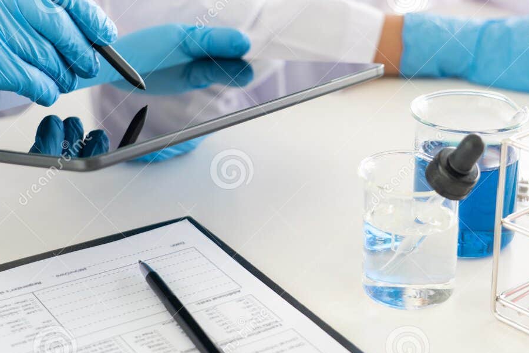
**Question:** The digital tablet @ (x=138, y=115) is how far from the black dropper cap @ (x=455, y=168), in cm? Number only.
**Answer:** 20.2

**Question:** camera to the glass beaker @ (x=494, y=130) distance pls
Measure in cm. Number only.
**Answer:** 60.8

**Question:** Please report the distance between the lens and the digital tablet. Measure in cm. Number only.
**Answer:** 63.8

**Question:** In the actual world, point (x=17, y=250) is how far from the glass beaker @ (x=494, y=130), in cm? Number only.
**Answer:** 26.1

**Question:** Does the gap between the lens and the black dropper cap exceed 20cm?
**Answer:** Yes.

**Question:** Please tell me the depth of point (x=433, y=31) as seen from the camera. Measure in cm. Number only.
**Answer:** 87.1

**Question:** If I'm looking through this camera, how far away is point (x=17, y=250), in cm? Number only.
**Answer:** 60.2

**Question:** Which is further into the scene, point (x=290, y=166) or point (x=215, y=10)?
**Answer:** point (x=215, y=10)

